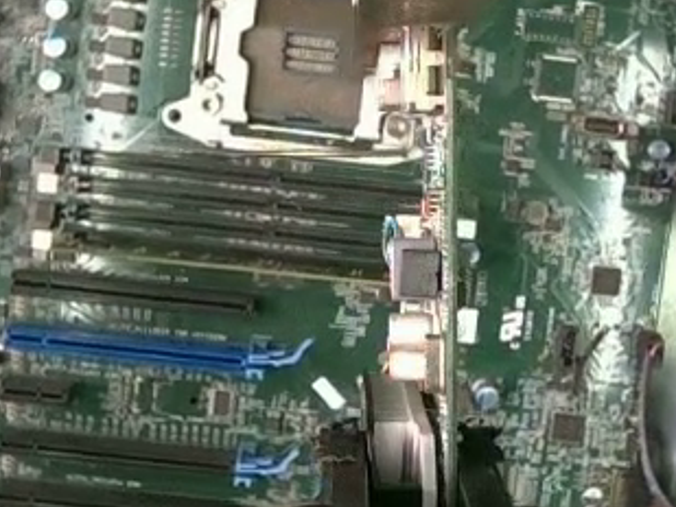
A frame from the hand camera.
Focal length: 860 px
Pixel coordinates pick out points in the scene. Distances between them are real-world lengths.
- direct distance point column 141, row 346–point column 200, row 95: 0.095 metres
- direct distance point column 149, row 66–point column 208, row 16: 0.028 metres
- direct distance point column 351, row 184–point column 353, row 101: 0.030 metres
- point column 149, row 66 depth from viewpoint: 0.313 metres
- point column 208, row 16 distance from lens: 0.308 metres
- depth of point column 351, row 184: 0.317 metres
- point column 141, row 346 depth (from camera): 0.321 metres
